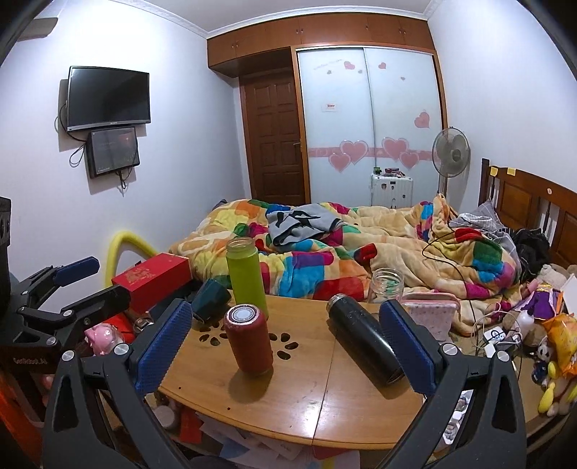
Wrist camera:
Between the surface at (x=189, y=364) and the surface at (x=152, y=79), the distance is 2.1 meters.
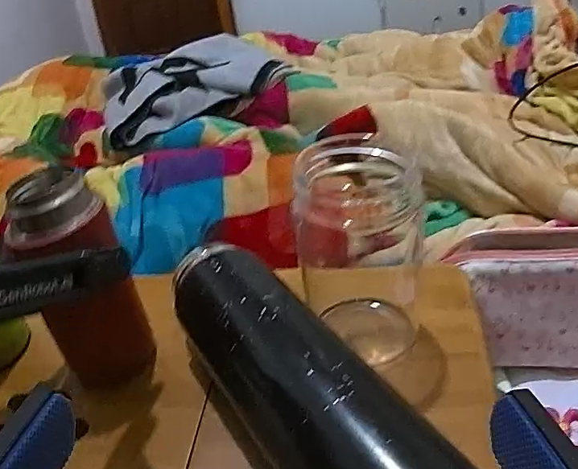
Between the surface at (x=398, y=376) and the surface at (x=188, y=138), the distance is 0.5 meters.
